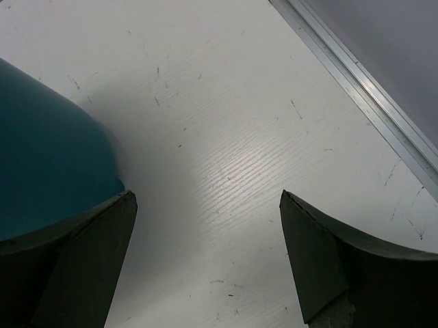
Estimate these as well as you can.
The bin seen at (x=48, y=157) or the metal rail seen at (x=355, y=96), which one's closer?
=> The bin
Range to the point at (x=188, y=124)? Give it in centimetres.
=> About 32.9 centimetres
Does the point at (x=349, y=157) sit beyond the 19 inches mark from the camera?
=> No
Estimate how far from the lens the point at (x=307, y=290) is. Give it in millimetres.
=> About 104 millimetres
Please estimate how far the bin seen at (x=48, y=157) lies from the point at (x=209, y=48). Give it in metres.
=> About 0.230 metres
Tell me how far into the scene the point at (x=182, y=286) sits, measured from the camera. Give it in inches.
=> About 11.8 inches
